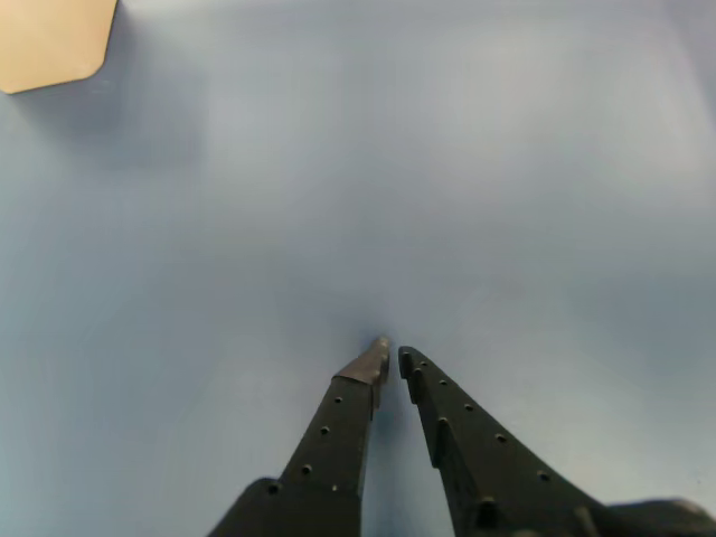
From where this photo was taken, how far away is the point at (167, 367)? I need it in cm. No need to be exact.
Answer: 13
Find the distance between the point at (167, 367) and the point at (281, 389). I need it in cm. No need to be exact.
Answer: 6
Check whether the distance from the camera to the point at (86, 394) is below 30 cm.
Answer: yes
